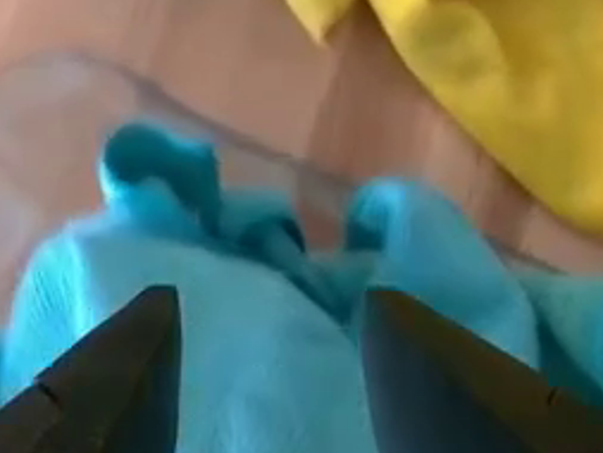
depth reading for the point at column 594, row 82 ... 302 millimeters
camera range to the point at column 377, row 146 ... 304 millimeters
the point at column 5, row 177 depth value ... 301 millimeters
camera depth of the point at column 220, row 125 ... 305 millimeters
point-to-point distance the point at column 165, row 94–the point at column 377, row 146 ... 87 millimeters
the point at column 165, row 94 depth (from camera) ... 306 millimeters
